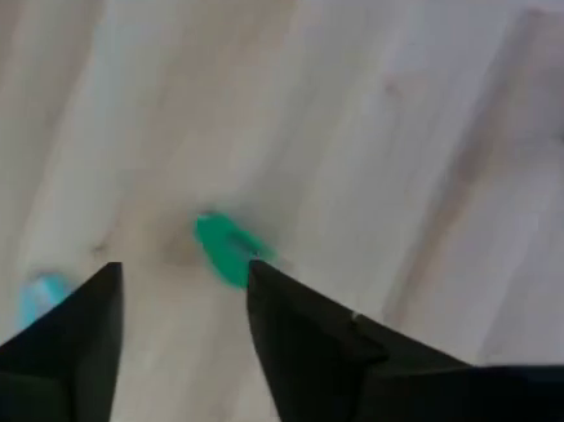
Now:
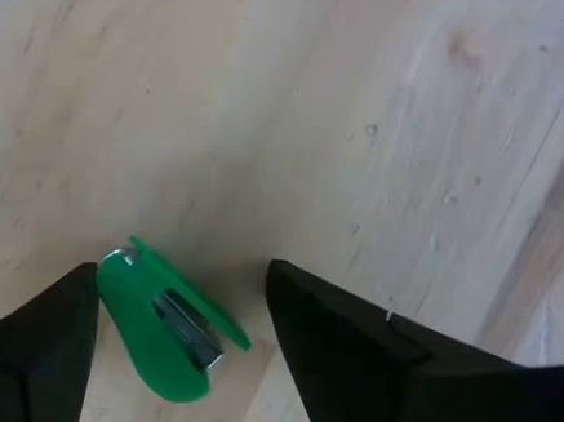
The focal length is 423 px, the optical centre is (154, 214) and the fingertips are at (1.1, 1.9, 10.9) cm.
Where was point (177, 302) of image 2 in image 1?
[239, 235]
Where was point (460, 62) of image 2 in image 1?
[392, 95]
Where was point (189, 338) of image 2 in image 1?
[243, 256]
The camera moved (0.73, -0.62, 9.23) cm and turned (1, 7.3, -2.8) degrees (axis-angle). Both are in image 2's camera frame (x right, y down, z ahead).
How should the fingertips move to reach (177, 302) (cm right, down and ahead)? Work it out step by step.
Match in image 1: (239, 235)
Lens distortion: small
With the camera's turn undone = (239, 235) rotated by (-1, -7.3, 2.8) degrees = (183, 245)
Parallax in y = 245 − 302 = -57 px
Pixels from centre = 245 − 214 = 31 px
Depth = (focal length × move down − pixels from centre × move ahead) ÷ parallax = (423 × (-0.62) − 31 × 9.23) ÷ (-57) = (-262.26 − 286.13) ÷ (-57) = -548.39 ÷ (-57) = 9.6 cm
Right of the camera = (x − centre x) × depth ÷ focal length = (177 − 154) × 9.6 ÷ 423 = 0.5 cm
Down from the camera = (y − centre y) × depth ÷ focal length = (302 − 214) × 9.6 ÷ 423 = 2.0 cm
Offset = (right, down, depth) − fingertips = (0.5, 2.0, 9.6) − (1.1, 1.9, 10.9) = (-0.6, 0.1, -1.3) cm
Would closing now pinch that exact spot? yes
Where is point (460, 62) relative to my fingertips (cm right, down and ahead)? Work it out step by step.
Match in image 1: (392, 95)
Lens distortion: small
With the camera's turn undone = (392, 95) rotated by (-1, -7.3, 2.8) degrees = (329, 120)
Parallax in x = 329 − 460 = -131 px
Pixels from centre = 329 − 154 = 175 px
Depth = (focal length × move right − pixels from centre × move ahead) ÷ parallax = (423 × 0.73 − 175 × 9.23) ÷ (-131) = (308.79 − 1615.25) ÷ (-131) = -1306.46 ÷ (-131) = 10.0 cm
Right of the camera = (x − centre x) × depth ÷ focal length = (460 − 154) × 10.0 ÷ 423 = 7.2 cm
Down from the camera = (y − centre y) × depth ÷ focal length = (62 − 214) × 10.0 ÷ 423 = -3.6 cm
Offset = (right, down, depth) − fingertips = (7.2, -3.6, 10.0) − (1.1, 1.9, 10.9) = (6.1, -5.5, -0.9) cm
Would closing now pinch that exact spot? no
